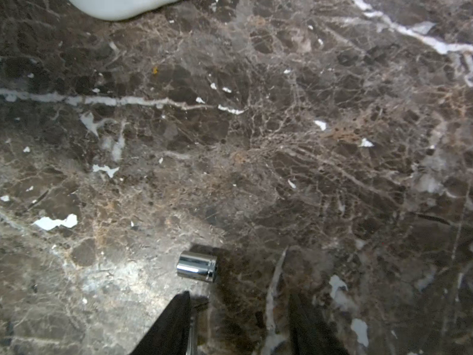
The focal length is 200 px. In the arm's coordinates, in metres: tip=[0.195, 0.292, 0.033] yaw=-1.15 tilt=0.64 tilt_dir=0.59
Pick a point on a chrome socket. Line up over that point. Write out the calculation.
Chrome socket: at (197, 267)
Spot straight below the gripper: (242, 285)
Gap right in the picture ≈ -0.024 m
Gap up in the picture ≈ 0.011 m
Picture right, in the arm's axes = (cos(yaw), sin(yaw)) = (cos(-1.15), sin(-1.15)) = (0.408, -0.913)
Picture up, in the arm's axes = (-sin(yaw), cos(yaw)) = (0.913, 0.408)
Move = gap right × picture right + gap up × picture up = -0.024 × (0.408, -0.913) + 0.011 × (0.913, 0.408) = (0.000, 0.026) m
Target = tip + move = (0.195, 0.292) + (0.000, 0.026) = (0.195, 0.318) m
Length of the move = √(0.000² + 0.026²) = 0.026 m
Lined up before moving (within 0.02 m)? 0.026 ≥ 0.02, so no
